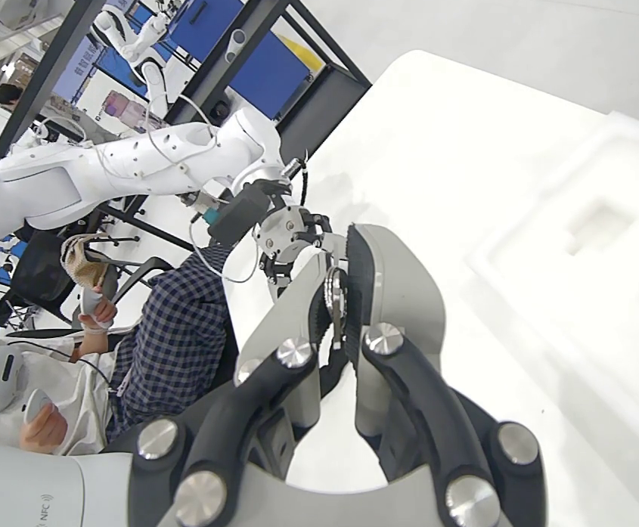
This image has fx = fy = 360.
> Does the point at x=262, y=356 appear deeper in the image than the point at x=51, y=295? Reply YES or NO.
NO.
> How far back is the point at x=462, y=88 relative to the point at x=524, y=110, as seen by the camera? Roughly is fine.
4 in.
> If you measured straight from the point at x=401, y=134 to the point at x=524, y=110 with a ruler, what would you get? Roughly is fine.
8 in.
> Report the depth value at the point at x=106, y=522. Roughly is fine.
17 in.
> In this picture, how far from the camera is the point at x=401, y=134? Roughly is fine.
23 in.
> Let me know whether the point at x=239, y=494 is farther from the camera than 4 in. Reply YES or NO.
NO.
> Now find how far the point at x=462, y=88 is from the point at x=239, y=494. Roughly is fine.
23 in.
